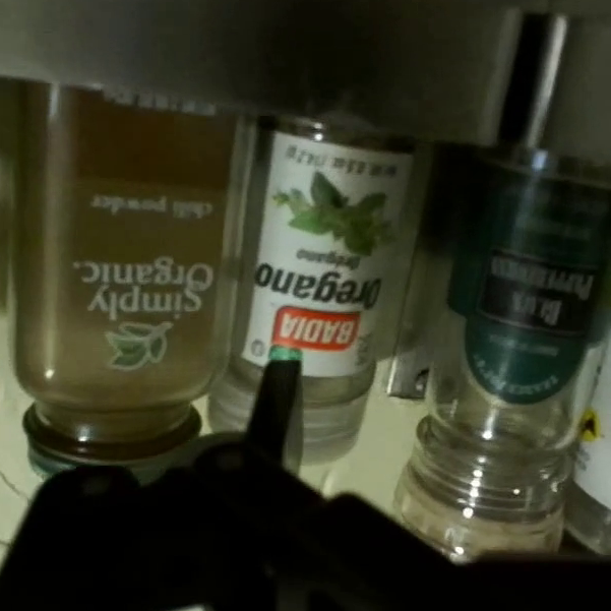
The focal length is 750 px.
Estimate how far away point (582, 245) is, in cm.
17.7
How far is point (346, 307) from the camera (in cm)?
18.3
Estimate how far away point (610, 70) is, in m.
0.14
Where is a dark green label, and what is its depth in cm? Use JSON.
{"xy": [540, 260], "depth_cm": 17.8}
